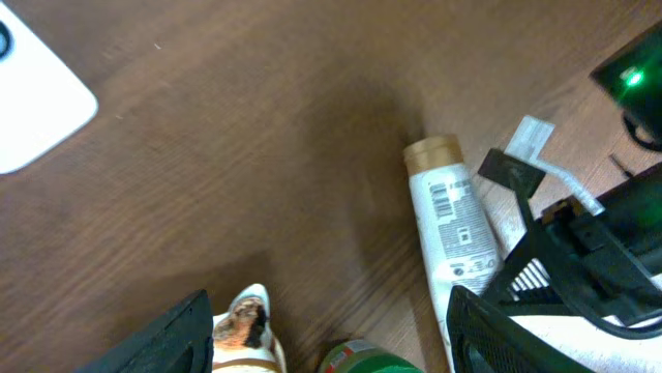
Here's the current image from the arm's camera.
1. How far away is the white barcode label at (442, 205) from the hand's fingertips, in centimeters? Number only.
19.0
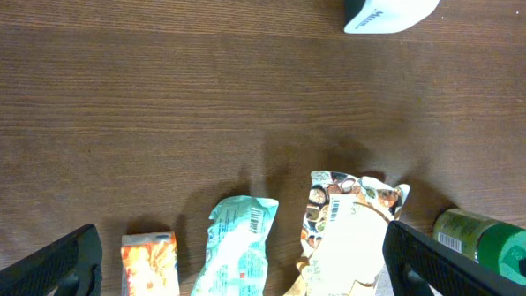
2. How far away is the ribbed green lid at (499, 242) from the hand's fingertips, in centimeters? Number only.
35.6
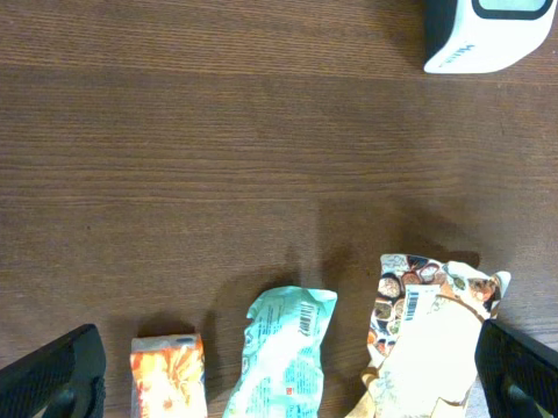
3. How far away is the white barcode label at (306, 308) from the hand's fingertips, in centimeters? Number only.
19.9
